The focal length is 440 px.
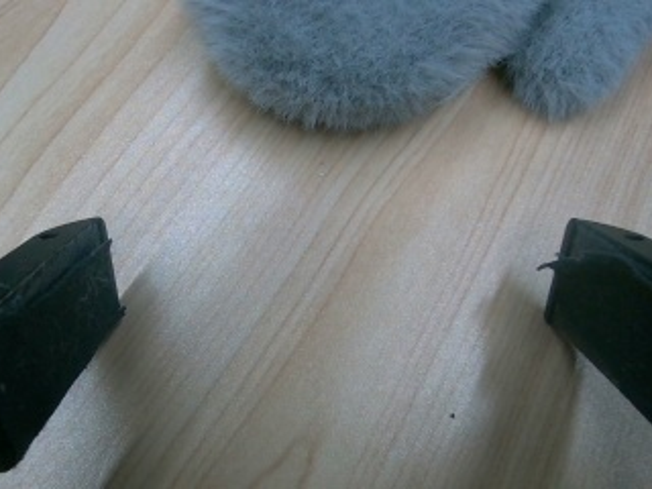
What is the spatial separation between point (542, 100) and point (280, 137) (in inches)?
2.65

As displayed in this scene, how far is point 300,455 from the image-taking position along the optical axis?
3.32 inches

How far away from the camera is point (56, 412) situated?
0.276 feet

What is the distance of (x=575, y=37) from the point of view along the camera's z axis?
10.8 centimetres

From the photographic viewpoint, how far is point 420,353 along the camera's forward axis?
0.093 meters

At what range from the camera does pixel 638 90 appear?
125 millimetres

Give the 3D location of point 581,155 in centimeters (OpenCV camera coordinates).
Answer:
(6.5, -2.3, 11.5)

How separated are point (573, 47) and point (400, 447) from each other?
0.099 metres

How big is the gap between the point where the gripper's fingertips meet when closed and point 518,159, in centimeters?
5.0

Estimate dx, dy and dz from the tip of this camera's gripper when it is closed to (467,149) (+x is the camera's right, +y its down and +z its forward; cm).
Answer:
(3.2, -2.6, 0.2)

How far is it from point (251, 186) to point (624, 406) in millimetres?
92

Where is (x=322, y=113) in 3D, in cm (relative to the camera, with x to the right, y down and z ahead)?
(-0.1, -3.0, 10.0)

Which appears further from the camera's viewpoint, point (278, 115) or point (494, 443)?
point (278, 115)

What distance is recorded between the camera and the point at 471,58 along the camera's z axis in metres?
0.100

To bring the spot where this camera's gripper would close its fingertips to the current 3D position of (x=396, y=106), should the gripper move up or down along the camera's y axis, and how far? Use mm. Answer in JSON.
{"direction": "up", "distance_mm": 33}

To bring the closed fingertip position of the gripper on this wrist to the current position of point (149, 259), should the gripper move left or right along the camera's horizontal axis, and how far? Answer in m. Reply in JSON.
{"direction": "left", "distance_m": 0.043}

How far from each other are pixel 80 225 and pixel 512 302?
0.088 m

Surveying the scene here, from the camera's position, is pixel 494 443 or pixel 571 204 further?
pixel 571 204

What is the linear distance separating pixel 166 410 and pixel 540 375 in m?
0.077

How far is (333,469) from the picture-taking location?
0.084m

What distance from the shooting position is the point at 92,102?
0.113m

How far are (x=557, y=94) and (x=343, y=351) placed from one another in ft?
0.271

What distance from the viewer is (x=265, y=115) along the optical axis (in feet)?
0.375

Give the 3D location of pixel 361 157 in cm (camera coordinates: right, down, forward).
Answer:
(0.9, -2.2, 11.1)
